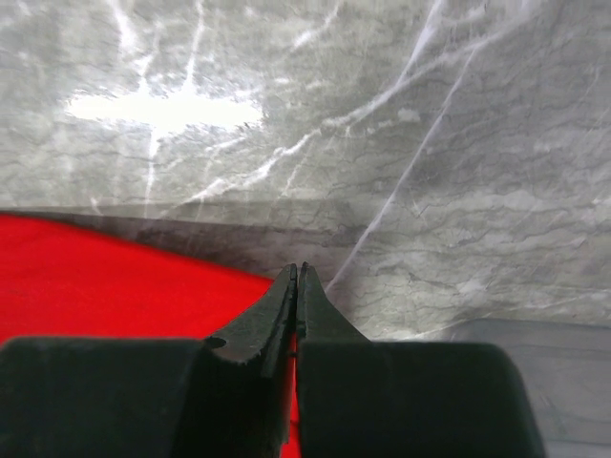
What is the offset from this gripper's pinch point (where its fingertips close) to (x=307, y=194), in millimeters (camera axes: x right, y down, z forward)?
(3, -34, 26)

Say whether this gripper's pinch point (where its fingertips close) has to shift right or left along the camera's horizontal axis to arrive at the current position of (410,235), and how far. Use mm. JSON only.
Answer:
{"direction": "right", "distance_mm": 54}

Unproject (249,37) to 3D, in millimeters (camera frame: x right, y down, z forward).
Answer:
(-23, -69, 136)

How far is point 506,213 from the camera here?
0.578 ft

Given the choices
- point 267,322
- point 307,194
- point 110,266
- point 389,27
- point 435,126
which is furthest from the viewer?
point 110,266

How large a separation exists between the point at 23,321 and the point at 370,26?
24.7 cm

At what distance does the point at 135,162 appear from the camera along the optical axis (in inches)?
6.67

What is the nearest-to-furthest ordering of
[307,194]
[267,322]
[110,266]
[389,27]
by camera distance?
[267,322], [389,27], [307,194], [110,266]

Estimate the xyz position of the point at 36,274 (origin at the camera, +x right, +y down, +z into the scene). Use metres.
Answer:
(-0.153, 0.026, 0.205)

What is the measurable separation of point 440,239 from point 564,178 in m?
0.06

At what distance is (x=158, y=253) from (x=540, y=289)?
208 mm

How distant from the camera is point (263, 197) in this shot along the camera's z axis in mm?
177

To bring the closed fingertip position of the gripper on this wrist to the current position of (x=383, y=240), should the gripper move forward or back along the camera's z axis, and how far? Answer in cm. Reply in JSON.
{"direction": "forward", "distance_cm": 4.1}

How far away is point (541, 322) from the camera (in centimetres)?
22.0

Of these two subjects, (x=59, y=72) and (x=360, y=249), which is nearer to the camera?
(x=59, y=72)

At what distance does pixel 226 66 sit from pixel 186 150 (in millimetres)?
42

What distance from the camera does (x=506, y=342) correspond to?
0.752ft

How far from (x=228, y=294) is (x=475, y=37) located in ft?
0.55

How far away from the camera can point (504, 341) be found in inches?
9.01

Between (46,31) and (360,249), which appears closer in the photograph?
(46,31)

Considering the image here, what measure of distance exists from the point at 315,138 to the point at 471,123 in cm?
6.3

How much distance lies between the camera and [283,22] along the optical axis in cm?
13.2

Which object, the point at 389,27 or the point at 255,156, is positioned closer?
the point at 389,27

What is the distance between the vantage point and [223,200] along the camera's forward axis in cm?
18.0

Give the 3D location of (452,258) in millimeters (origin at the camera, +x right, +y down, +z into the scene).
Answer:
(72, 16, 194)

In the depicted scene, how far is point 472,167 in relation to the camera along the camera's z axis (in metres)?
0.16

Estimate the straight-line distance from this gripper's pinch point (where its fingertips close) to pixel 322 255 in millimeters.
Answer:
50
